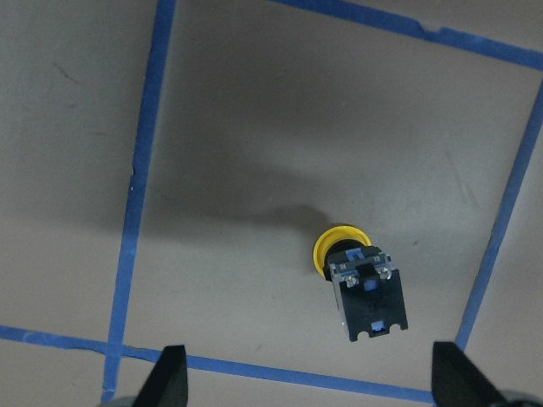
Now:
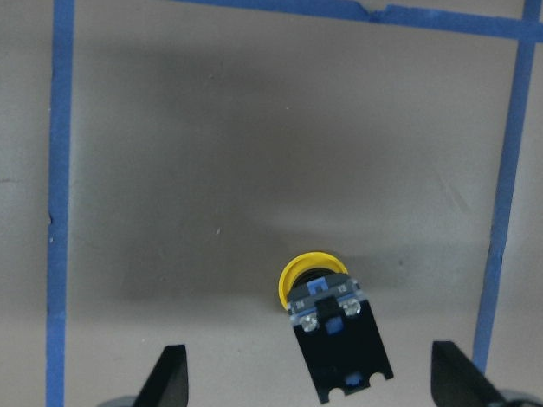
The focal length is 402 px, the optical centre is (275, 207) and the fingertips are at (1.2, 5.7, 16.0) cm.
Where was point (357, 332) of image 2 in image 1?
[386, 292]
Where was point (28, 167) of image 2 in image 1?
[120, 125]
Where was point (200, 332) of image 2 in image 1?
[243, 279]
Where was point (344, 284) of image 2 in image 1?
[378, 255]
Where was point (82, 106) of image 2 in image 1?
[172, 78]
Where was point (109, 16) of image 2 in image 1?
[206, 4]
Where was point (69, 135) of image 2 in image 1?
[158, 102]
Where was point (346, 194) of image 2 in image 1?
[380, 182]
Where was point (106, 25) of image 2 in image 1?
[202, 11]
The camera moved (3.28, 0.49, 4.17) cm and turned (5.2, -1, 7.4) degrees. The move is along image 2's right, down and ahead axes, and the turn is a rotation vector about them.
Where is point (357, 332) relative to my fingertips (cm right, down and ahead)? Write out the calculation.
In image 1: (386, 292)
Lens distortion: small
Without the rotation = (386, 292) rotated by (-5.2, 1, -7.4) degrees = (409, 315)
Shift in x = 409 − 357 = 52 px
Pixels from centre = 409 − 275 = 134 px
Depth = (focal length × move right − pixels from centre × move ahead) / shift = (402 × 3.28 − 134 × 4.17) / 52 = (1318.56 − 558.78) / 52 = 759.78 / 52 = 14.6 cm
Right of the camera = (x − centre x) × depth / focal length = (357 − 275) × 14.6 / 402 = 3.0 cm
Down from the camera = (y − centre y) × depth / focal length = (332 − 207) × 14.6 / 402 = 4.5 cm
Offset = (right, down, depth) − fingertips = (3.0, 4.5, 14.6) − (1.2, 5.7, 16.0) = (1.8, -1.2, -1.4) cm
If I closed now, would that point be between the fingertips? maybe
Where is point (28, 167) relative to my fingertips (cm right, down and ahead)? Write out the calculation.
In image 1: (120, 125)
Lens distortion: small
Without the rotation = (120, 125) rotated by (-5.2, 1, -7.4) degrees = (123, 182)
Shift in x = 123 − 28 = 95 px
Pixels from centre = 123 − 275 = -152 px
Depth = (focal length × move right − pixels from centre × move ahead) / shift = (402 × 3.28 − (-152) × 4.17) / 95 = (1318.56 − (-633.84)) / 95 = 1952.4 / 95 = 20.6 cm
Right of the camera = (x − centre x) × depth / focal length = (28 − 275) × 20.6 / 402 = -12.7 cm
Down from the camera = (y − centre y) × depth / focal length = (167 − 207) × 20.6 / 402 = -2.0 cm
Offset = (right, down, depth) − fingertips = (-12.7, -2.0, 20.6) − (1.2, 5.7, 16.0) = (-13.9, -7.7, 4.6) cm
If I closed now, would that point be between the fingertips? no
